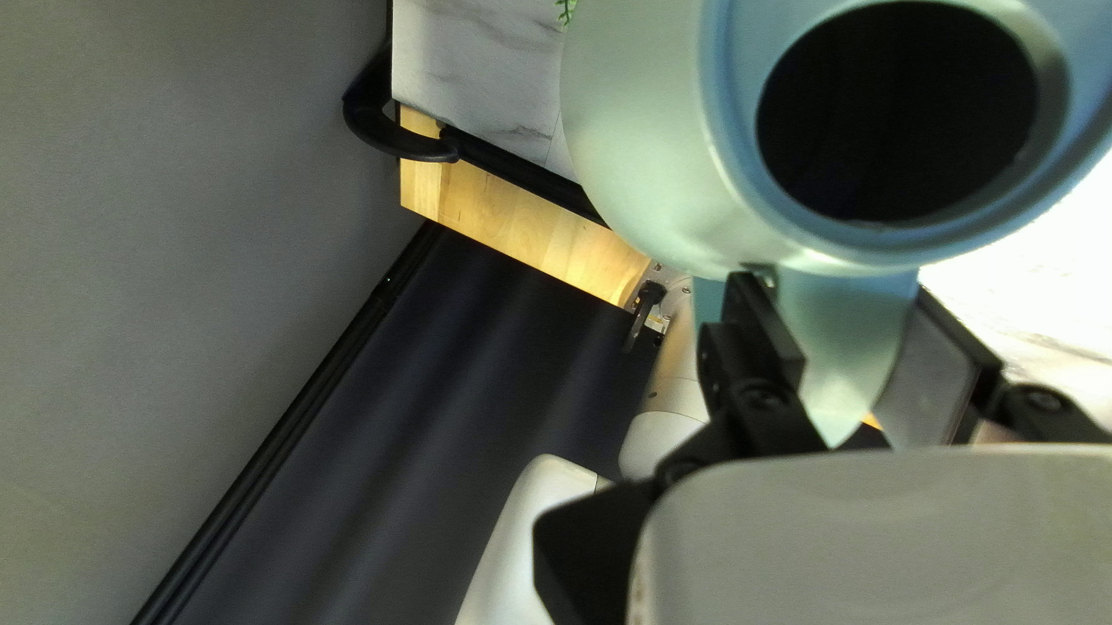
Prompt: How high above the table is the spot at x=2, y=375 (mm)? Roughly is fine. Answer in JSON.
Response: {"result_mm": 365}

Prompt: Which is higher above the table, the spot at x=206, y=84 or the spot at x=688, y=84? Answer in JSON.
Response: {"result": "spot at x=688, y=84"}

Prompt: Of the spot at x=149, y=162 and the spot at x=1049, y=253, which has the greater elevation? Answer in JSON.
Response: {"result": "spot at x=149, y=162"}

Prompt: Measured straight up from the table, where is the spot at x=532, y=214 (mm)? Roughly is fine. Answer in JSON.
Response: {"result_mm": 0}

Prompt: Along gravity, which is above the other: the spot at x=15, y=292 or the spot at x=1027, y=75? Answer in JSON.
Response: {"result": "spot at x=15, y=292"}

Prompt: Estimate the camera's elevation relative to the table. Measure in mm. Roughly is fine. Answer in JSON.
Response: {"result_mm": 402}

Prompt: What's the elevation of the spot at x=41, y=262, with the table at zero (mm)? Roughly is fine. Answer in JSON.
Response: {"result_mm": 310}

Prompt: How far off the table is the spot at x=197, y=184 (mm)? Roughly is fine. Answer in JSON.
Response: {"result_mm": 202}

